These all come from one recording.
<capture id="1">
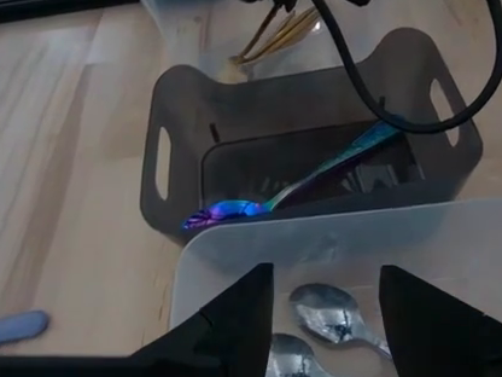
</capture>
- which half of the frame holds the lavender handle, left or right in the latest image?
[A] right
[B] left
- [B] left
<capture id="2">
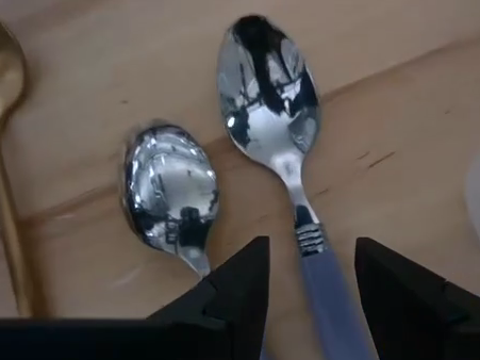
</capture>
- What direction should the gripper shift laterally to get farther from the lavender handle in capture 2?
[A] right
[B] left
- [B] left
